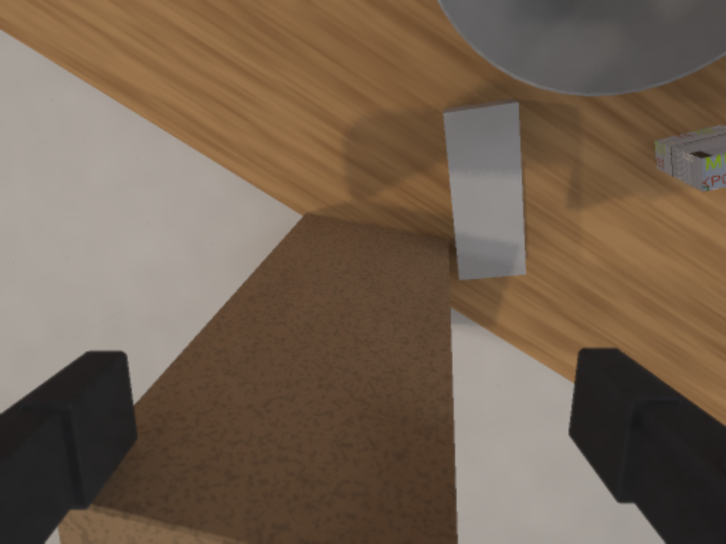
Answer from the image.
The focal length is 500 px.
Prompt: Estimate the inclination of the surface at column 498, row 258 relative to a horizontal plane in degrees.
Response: 0°

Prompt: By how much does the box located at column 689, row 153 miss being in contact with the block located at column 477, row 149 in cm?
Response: 6.9 cm

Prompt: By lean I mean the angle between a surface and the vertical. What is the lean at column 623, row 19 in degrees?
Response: 43°

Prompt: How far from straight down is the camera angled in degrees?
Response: 24°

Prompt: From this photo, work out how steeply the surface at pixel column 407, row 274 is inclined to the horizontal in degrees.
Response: 90°

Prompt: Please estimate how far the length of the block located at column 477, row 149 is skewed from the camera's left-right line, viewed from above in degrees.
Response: 81°

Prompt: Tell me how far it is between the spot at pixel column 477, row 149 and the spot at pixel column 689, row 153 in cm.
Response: 9.2 cm

